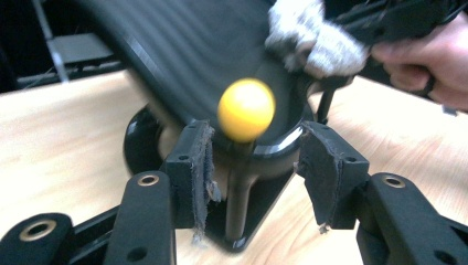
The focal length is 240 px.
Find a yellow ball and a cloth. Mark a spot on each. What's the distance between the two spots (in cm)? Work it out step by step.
Yellow ball: at (246, 107), depth ≈ 12.2 cm
Cloth: at (316, 46), depth ≈ 22.4 cm
Offset across the image ≈ 9.8 cm
Depth offset = 22.4 - 12.2 = 10.2 cm
Distance = √(offset across the image² + depth offset²) = √(9.8² + 10.2²) = 14.1 cm
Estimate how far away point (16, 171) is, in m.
0.263
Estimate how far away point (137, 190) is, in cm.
6.6
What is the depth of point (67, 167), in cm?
27.3
